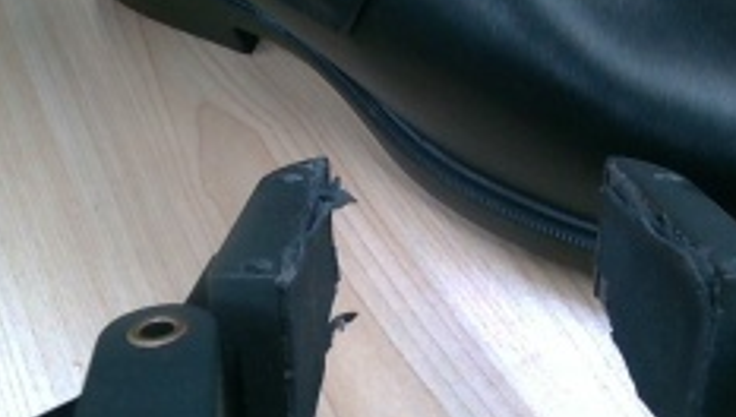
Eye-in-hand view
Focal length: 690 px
farther from camera: the surface at (168, 191) or the surface at (551, 412)? Answer: Of the surface at (168, 191) and the surface at (551, 412), the more distant from the viewpoint is the surface at (168, 191).
How far is the surface at (90, 96) from me, looking through this camera? Measure in millimetres. Answer: The distance between the lens and the surface at (90, 96) is 238 mm.
Compute the depth of the surface at (633, 121) in camera coordinates. Measure in millimetres. Answer: Looking through the camera, the surface at (633, 121) is about 139 mm away.
depth of the surface at (371, 247)
Measure in millimetres. Answer: The surface at (371, 247) appears at a camera distance of 190 mm.
Let me check the distance from the surface at (371, 247) to the surface at (90, 96). Measure in millimetres. Answer: The surface at (90, 96) lies at a distance from the surface at (371, 247) of about 118 mm.
Nearer to camera: the surface at (355, 412), or the surface at (52, 52)? Answer: Measured from the camera, the closer of the surface at (355, 412) and the surface at (52, 52) is the surface at (355, 412).
